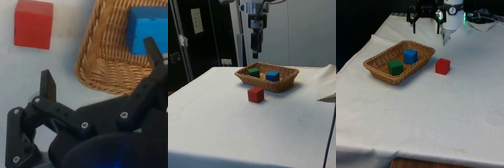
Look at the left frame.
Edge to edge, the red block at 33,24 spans 4.8 cm.
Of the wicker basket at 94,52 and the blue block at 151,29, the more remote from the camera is the wicker basket.
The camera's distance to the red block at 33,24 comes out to 35.5 cm.
